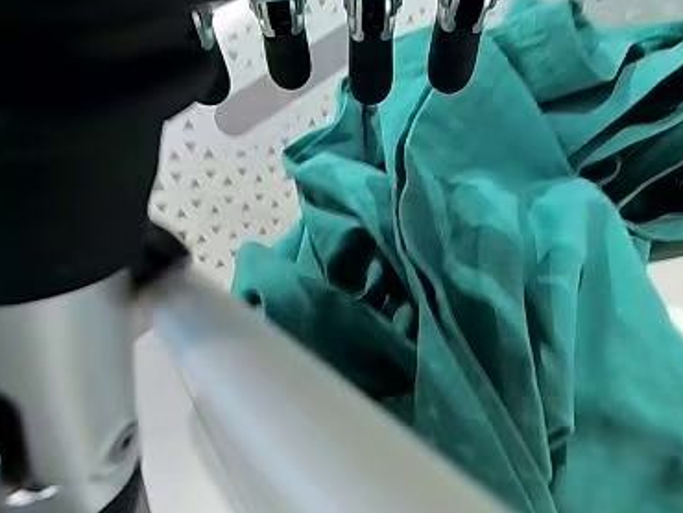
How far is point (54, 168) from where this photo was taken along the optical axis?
2.61 inches

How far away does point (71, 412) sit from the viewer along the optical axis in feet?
0.289

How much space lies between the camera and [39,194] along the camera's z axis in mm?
70

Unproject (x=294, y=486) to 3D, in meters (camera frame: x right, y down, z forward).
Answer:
(-0.005, 0.024, 0.061)

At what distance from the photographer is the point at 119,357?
9.2 cm

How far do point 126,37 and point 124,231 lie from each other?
3.3 cm

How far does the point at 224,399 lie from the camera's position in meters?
0.078

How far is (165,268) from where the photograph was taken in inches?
4.92

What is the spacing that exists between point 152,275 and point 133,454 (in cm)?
3.6

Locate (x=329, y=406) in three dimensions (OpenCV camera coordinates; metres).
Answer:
(-0.001, 0.017, 0.068)

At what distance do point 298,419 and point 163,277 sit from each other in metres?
0.068

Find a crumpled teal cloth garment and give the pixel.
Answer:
(521, 294)

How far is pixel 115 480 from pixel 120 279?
0.037 meters

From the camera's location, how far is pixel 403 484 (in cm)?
5.8

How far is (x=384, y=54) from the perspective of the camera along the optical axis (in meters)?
0.174
